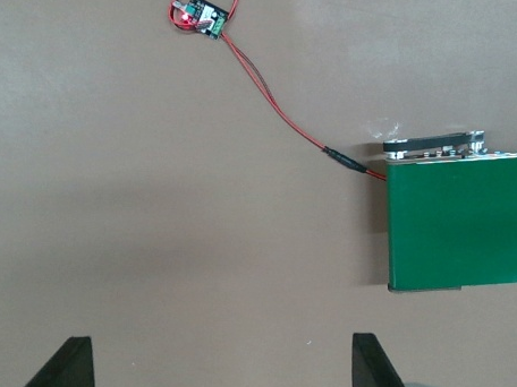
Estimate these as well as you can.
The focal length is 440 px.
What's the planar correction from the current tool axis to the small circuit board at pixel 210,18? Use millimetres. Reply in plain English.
The in-plane displacement from the gripper axis to the small circuit board at pixel 210,18 amounts to 41 mm to the left and 221 mm up.
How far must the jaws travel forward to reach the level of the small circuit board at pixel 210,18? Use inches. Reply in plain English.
Moving straight along its axis, the tool tip reaches the level of the small circuit board at pixel 210,18 after 14.9 in.
